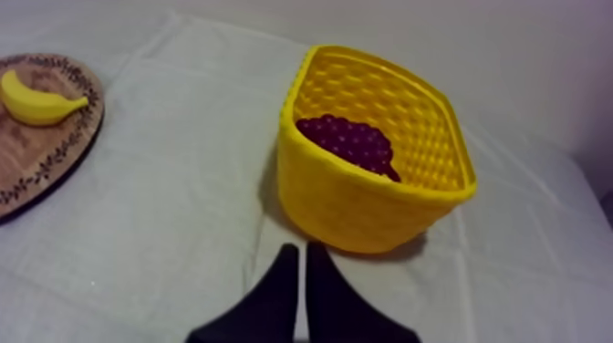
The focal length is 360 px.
The width across the yellow basket near (360, 211) works out to 15.5 cm.
The direct distance between the banana near (36, 108) and the yellow basket near (360, 211) works out to 34.6 cm.
